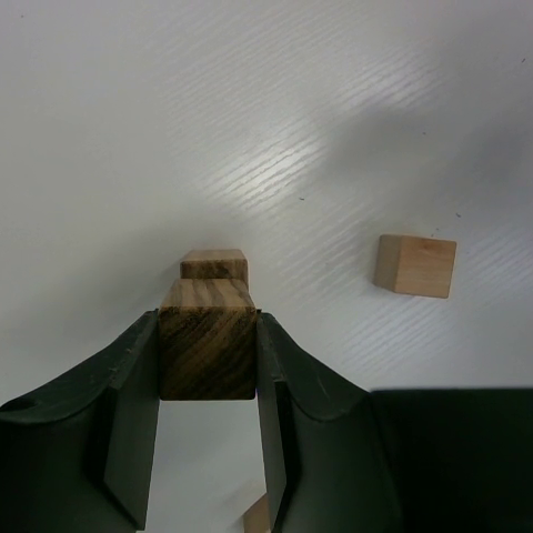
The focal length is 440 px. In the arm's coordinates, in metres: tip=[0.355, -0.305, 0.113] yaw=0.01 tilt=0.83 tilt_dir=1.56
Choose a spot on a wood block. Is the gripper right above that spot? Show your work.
Wood block: at (208, 315)
Going straight down, the gripper lands at: (208, 321)
Gap right in the image ≈ 0.001 m
Gap up in the image ≈ 0.004 m
Image right, in the arm's axes = (cos(yaw), sin(yaw)) = (cos(0.01), sin(0.01)) = (1.000, 0.010)
Image up, in the arm's axes = (-sin(yaw), cos(yaw)) = (-0.010, 1.000)
Move = gap right · image right + gap up · image up = 0.001 · (1.000, 0.010) + 0.004 · (-0.010, 1.000) = (0.001, 0.004) m
Goal = tip + move = (0.355, -0.305) + (0.001, 0.004) = (0.356, -0.301) m
Distance to move = √(0.001² + 0.004²) = 0.004 m
Lined up (within 0.02 m)? 0.004 < 0.02, so yes
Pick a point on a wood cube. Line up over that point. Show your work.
Wood cube: at (200, 263)
Going straight down, the gripper lands at: (208, 321)
Gap right in the image ≈ -0.004 m
Gap up in the image ≈ 0.018 m
Image right, in the arm's axes = (cos(yaw), sin(yaw)) = (cos(0.01), sin(0.01)) = (1.000, 0.010)
Image up, in the arm's axes = (-sin(yaw), cos(yaw)) = (-0.010, 1.000)
Move = gap right · image right + gap up · image up = -0.004 · (1.000, 0.010) + 0.018 · (-0.010, 1.000) = (-0.004, 0.018) m
Goal = tip + move = (0.355, -0.305) + (-0.004, 0.018) = (0.351, -0.287) m
Distance to move = √((-0.004)² + 0.018²) = 0.018 m
Lined up already (within 0.02 m)? 0.018 < 0.02, so yes
